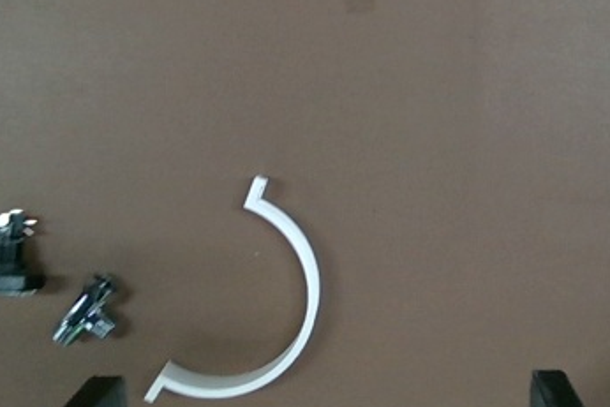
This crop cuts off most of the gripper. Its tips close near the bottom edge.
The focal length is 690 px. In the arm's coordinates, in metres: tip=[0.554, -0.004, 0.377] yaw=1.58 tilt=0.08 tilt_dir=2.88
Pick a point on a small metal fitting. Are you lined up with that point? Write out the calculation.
Small metal fitting: pixel (85, 316)
Going straight down, the gripper lands at: (354, 205)
Gap right in the image ≈ -0.210 m
Gap up in the image ≈ -0.079 m
Image right, in the arm's axes = (cos(yaw), sin(yaw)) = (cos(1.58), sin(1.58)) = (-0.009, 1.000)
Image up, in the arm's axes = (-sin(yaw), cos(yaw)) = (-1.000, -0.009)
Move = gap right * image right + gap up * image up = -0.210 * (-0.009, 1.000) + (-0.079) * (-1.000, -0.009) = (0.081, -0.209) m
Goal = tip + move = (0.554, -0.004) + (0.081, -0.209) = (0.635, -0.213) m
Distance to move = sqrt(0.081^2 + (-0.209)^2) = 0.224 m
Lined up (within 0.02 m)? 0.224 >= 0.02, so no
